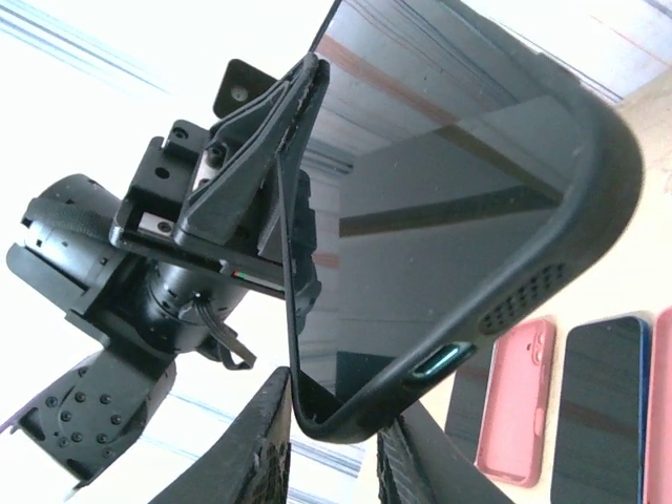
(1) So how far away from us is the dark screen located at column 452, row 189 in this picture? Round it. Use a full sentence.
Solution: Measured from the camera, the dark screen located at column 452, row 189 is 6 centimeters away.
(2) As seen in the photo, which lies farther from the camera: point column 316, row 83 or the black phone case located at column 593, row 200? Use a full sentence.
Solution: Ranking point column 316, row 83 and the black phone case located at column 593, row 200 by depth, the farther comes out as point column 316, row 83.
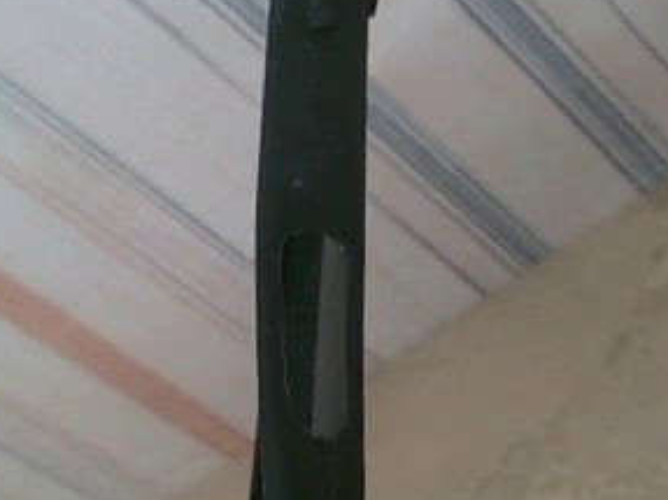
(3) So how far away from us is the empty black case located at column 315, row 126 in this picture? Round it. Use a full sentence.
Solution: Measured from the camera, the empty black case located at column 315, row 126 is 8 centimeters away.
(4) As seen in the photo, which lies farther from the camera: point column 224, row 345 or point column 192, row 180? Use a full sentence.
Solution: Ranking point column 224, row 345 and point column 192, row 180 by depth, the farther comes out as point column 224, row 345.
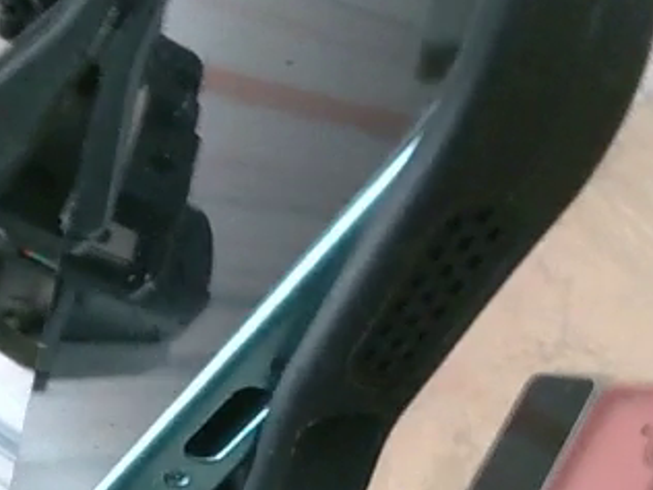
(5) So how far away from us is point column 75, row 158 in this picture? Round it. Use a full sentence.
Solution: Measured from the camera, point column 75, row 158 is 18 centimeters away.
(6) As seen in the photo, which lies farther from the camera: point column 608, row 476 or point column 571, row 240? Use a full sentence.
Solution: Ranking point column 608, row 476 and point column 571, row 240 by depth, the farther comes out as point column 571, row 240.
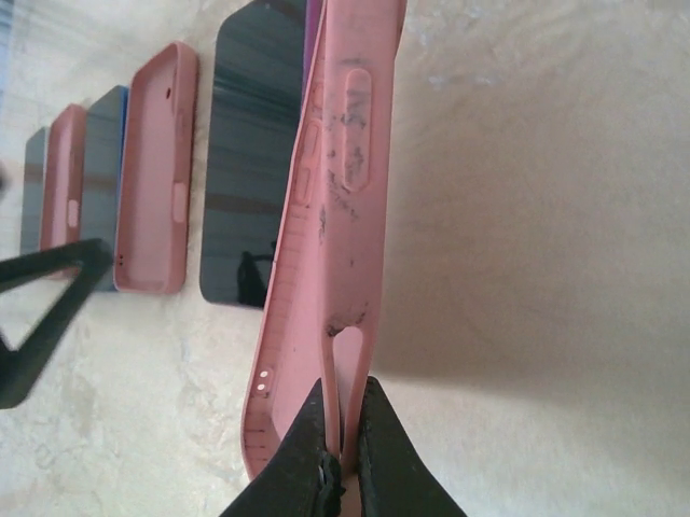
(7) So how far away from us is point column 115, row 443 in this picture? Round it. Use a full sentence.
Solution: Measured from the camera, point column 115, row 443 is 27 centimeters away.
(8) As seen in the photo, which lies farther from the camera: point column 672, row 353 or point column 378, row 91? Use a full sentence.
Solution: Ranking point column 672, row 353 and point column 378, row 91 by depth, the farther comes out as point column 672, row 353.
